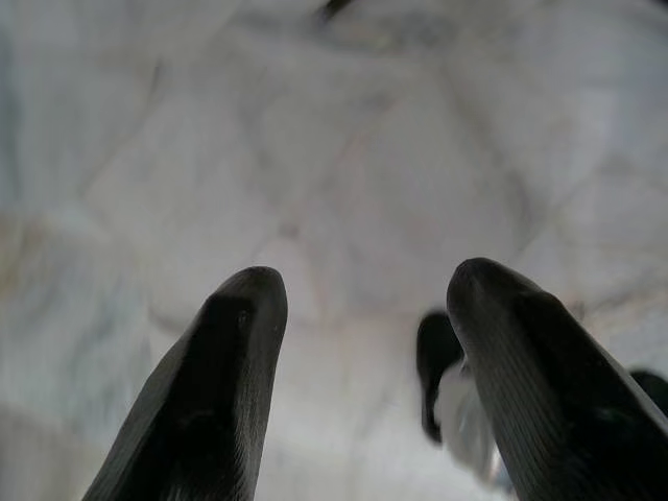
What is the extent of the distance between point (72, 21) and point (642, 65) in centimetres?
113.9

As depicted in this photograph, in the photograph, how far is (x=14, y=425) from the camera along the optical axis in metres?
0.783

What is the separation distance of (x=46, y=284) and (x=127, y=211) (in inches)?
8.38

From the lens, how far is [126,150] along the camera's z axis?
832 mm

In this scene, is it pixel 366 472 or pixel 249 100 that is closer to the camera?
pixel 366 472

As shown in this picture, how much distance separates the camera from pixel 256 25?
82.2cm

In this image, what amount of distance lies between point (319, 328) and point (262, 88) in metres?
0.472

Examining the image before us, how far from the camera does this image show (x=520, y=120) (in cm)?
76.1

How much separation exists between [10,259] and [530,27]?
1117 millimetres

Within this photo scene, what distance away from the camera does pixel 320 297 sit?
0.693m

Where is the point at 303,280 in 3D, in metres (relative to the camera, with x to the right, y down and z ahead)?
(-0.059, 0.043, 0.702)

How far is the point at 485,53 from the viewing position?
2.599 ft

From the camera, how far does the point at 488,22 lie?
2.627 ft

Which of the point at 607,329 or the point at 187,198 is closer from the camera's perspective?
the point at 607,329

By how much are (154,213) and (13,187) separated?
1.050 feet

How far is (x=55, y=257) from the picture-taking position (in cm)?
82.4

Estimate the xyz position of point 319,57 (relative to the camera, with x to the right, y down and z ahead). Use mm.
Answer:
(-36, -378, 807)

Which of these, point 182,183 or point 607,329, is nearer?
point 607,329

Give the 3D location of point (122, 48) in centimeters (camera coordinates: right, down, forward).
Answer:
(-43.7, -41.8, 84.5)

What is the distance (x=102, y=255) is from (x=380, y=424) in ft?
1.975

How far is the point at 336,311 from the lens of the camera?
68.7 cm
